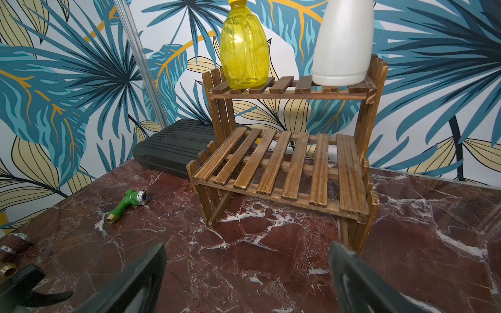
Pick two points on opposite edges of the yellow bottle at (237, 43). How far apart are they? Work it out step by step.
Actual span ≈ 8.3 cm
Edges: (220, 44), (267, 43)
Span in pixels = √((267 - 220)² + (44 - 43)²) = 47 px
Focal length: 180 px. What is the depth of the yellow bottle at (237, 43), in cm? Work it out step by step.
Distance = focal length × actual span / span in pixels = 180 × 8.3 / 47 = 31.8 cm
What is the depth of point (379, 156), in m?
0.540
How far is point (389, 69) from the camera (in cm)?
43.9
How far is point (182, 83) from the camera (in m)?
0.747
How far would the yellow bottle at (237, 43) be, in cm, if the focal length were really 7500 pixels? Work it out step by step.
Distance = focal length × actual span / span in pixels = 7500 × 8.3 / 47 = 1324.5 cm
